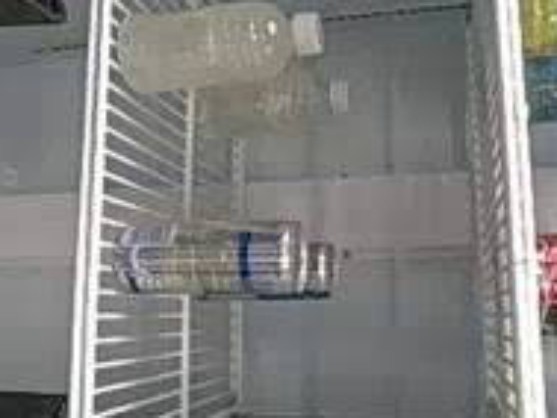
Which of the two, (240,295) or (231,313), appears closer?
(240,295)

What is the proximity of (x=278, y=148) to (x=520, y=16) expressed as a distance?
16.35 inches

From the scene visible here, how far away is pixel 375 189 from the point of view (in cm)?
73.6

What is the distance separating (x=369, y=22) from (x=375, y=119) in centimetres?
11.8

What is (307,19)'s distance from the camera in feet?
1.54

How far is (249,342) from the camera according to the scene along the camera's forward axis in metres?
0.76

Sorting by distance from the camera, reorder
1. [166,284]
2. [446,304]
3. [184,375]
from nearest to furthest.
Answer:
[166,284] → [184,375] → [446,304]

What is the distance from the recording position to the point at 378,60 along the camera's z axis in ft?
2.52

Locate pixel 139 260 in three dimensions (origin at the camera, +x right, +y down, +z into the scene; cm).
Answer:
(-9.9, 3.7, 46.1)

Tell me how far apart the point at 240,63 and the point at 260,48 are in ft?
0.06

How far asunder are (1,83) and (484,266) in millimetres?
696

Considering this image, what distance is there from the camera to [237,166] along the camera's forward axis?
77.5cm

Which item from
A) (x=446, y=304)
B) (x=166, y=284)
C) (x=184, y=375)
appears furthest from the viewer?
(x=446, y=304)

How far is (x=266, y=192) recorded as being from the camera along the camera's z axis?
769 mm

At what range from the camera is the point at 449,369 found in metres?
0.70

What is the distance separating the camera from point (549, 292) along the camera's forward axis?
0.38 meters

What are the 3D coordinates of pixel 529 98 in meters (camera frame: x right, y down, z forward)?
(0.224, -0.099, 0.564)

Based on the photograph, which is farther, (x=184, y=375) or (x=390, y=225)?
(x=390, y=225)

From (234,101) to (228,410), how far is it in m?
0.33

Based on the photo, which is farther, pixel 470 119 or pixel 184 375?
pixel 470 119

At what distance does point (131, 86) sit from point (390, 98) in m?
0.36

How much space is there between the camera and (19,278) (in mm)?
846

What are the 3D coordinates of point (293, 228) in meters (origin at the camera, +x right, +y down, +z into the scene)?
(0.011, 0.013, 0.450)
